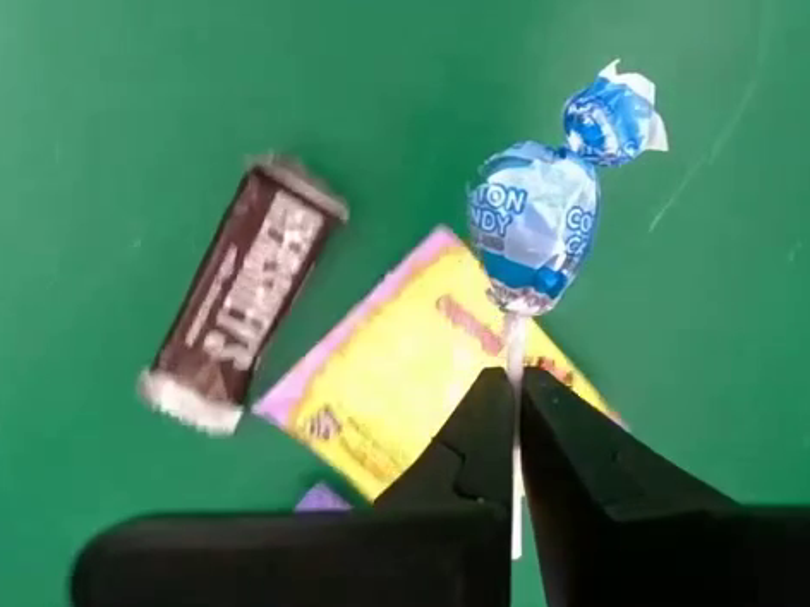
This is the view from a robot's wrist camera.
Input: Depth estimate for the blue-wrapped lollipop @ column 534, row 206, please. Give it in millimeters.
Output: I'd say 84 millimeters.
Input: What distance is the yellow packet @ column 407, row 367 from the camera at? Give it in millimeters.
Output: 158 millimeters or so.
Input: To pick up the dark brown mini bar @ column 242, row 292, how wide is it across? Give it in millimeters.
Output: That'd be about 27 millimeters.
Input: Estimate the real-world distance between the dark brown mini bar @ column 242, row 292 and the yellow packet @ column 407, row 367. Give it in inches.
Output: I'd say 2.0 inches.
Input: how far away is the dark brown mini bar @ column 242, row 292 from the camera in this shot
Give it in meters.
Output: 0.158 meters, roughly.
